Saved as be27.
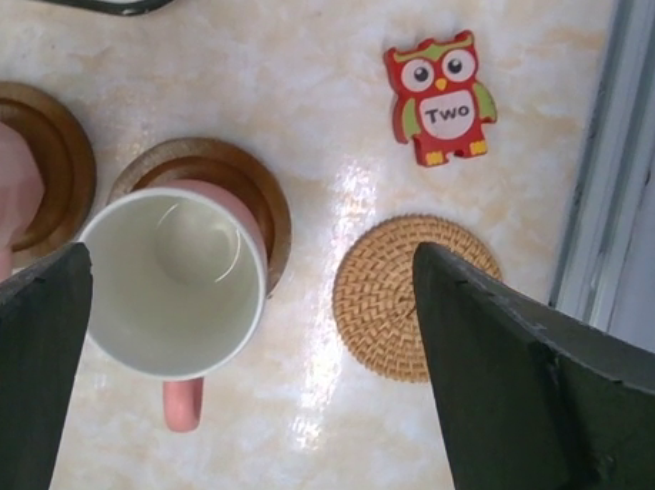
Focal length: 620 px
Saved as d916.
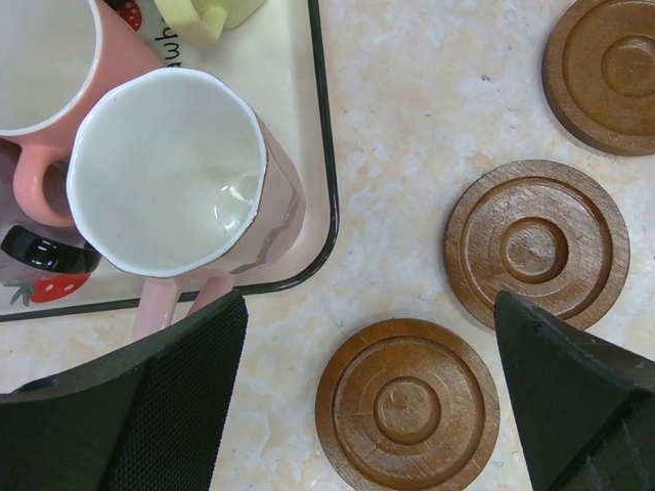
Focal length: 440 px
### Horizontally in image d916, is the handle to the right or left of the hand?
left

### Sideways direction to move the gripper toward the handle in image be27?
left

